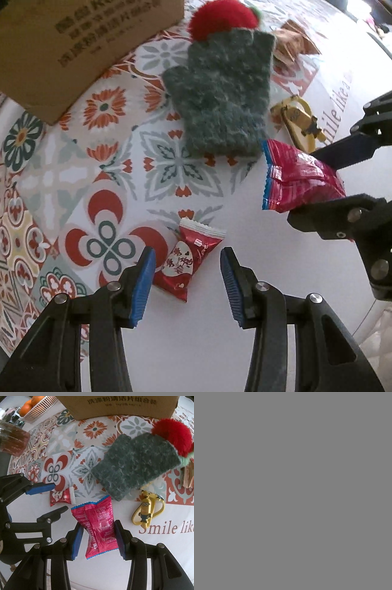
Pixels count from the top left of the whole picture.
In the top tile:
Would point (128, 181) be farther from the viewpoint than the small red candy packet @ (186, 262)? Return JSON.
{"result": true}
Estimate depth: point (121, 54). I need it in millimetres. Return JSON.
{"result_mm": 158}
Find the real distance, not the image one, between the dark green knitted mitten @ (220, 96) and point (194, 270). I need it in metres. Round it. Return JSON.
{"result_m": 0.13}
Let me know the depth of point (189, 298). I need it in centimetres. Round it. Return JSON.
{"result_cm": 14}
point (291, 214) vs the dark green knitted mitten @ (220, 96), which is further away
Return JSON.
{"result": "dark green knitted mitten @ (220, 96)"}
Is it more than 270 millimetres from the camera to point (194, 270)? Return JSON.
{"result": false}
